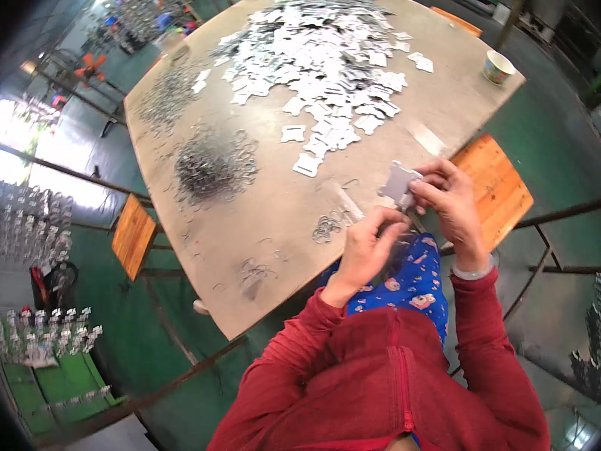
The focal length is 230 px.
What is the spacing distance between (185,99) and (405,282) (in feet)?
2.922

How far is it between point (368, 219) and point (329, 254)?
18.0 cm

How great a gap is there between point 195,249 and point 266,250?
19.0 centimetres

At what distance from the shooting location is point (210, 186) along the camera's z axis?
511 mm

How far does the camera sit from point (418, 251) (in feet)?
2.070

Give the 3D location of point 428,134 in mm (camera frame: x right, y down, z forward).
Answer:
(281, -205, 428)

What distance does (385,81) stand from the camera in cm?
46.2

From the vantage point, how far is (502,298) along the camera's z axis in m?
0.900

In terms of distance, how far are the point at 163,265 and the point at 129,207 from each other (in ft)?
2.523

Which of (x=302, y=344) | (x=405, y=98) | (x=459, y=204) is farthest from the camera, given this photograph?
(x=405, y=98)

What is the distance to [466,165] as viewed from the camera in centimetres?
55.0

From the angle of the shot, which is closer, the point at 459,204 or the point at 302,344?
the point at 459,204

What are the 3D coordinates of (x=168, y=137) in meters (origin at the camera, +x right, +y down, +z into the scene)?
(-0.422, -0.278, 0.610)

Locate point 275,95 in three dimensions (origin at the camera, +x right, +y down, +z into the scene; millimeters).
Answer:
(-70, -341, 536)

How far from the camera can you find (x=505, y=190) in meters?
0.495

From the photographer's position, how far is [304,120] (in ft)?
1.653

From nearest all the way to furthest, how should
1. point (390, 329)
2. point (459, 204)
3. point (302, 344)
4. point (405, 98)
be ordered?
point (459, 204) < point (302, 344) < point (390, 329) < point (405, 98)

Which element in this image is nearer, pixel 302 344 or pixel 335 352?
pixel 302 344

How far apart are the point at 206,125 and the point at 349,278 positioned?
0.562 m

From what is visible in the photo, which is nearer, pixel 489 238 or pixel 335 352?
pixel 335 352

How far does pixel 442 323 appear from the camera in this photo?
43.1 centimetres

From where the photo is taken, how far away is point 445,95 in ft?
1.412

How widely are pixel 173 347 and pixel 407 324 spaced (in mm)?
1538
